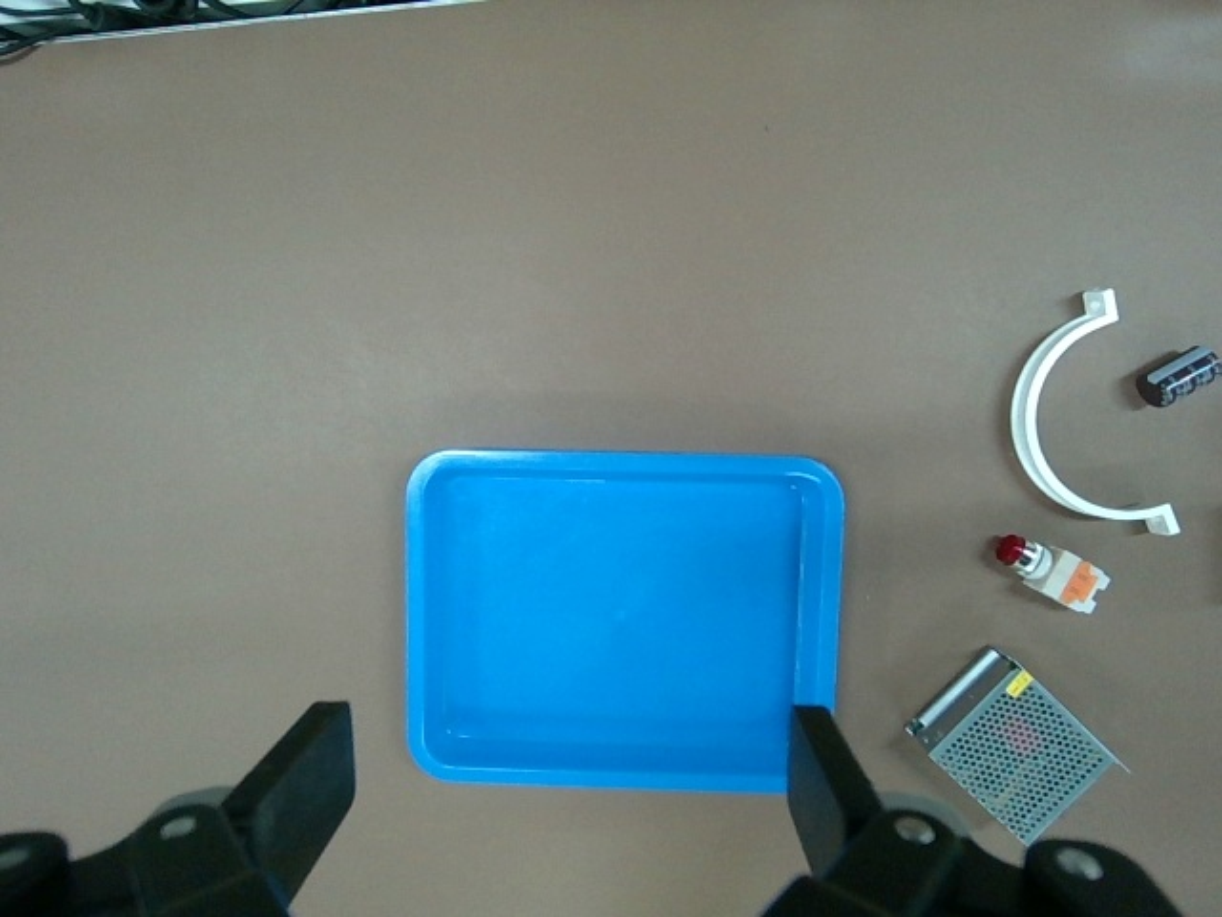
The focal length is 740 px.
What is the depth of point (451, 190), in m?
0.578
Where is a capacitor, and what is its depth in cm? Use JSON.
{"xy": [1186, 377], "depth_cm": 55.3}
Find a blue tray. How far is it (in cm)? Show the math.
Pixel: (625, 612)
Edge pixels: (408, 616), (838, 625)
Span in pixels = √((838 − 408)² + (625 − 616)²) = 430 px
Actual span ≈ 33.1 cm
Depth = focal length × actual span / span in pixels = 740 × 33.1 / 430 = 57.0 cm
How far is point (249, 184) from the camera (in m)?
0.579
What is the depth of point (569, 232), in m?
0.579
